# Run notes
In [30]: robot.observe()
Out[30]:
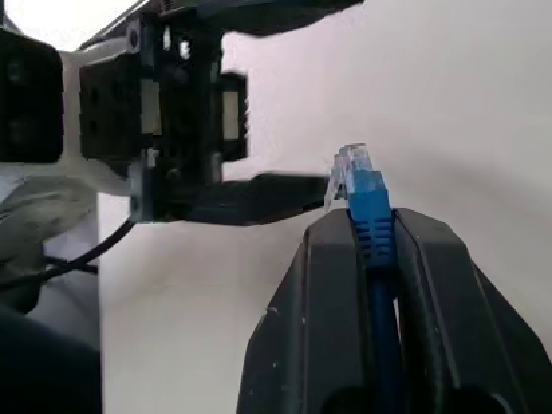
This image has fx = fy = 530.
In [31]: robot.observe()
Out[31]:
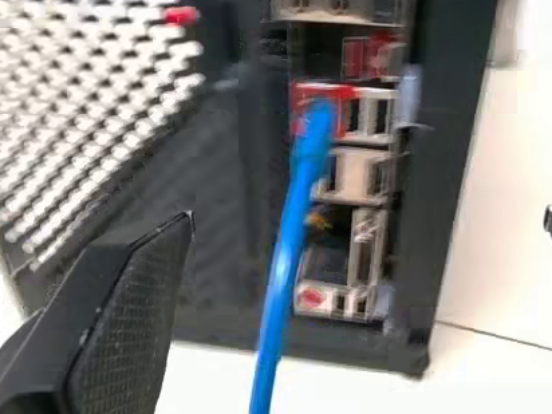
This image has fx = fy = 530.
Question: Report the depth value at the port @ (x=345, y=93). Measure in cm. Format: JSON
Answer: {"estimate_cm": 16.2}

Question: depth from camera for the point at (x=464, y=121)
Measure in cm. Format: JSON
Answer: {"estimate_cm": 16.0}

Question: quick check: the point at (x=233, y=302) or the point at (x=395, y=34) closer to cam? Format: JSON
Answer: {"estimate": "point at (x=395, y=34)"}

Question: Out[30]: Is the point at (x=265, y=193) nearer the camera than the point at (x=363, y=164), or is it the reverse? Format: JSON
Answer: {"estimate": "point at (x=363, y=164)"}

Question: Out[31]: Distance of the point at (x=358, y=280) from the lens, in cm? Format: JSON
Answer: {"estimate_cm": 20.6}

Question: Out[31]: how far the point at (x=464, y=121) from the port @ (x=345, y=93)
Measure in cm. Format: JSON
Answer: {"estimate_cm": 3.8}

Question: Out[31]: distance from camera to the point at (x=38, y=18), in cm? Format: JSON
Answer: {"estimate_cm": 16.2}

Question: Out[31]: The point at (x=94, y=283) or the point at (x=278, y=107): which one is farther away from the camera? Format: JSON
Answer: {"estimate": "point at (x=278, y=107)"}

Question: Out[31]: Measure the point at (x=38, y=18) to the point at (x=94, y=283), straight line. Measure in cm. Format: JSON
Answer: {"estimate_cm": 12.3}

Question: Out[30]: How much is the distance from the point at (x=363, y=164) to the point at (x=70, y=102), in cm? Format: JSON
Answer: {"estimate_cm": 13.8}

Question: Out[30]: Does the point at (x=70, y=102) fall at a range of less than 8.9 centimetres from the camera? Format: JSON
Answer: {"estimate": false}

